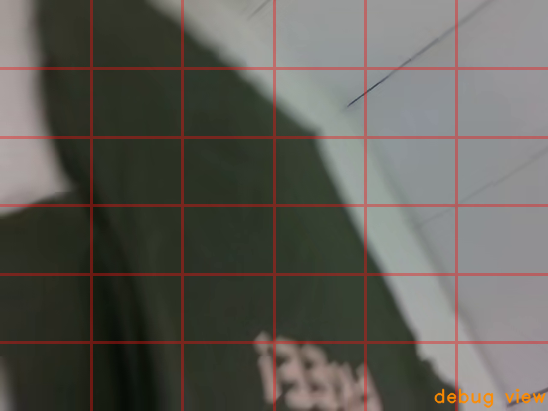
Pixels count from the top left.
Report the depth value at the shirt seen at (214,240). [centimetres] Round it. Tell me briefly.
Maybe 41 cm.
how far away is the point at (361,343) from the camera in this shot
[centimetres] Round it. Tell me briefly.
Roughly 53 cm.
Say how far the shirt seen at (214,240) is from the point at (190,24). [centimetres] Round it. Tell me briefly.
40 cm
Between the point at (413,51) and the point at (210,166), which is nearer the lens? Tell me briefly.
Going with the point at (210,166).
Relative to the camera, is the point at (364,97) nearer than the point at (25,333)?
No
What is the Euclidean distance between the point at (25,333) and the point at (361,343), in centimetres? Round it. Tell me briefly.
About 37 cm, straight-line.
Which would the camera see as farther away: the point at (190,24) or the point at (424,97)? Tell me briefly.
the point at (424,97)
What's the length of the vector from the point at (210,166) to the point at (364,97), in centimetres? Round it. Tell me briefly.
About 88 cm.
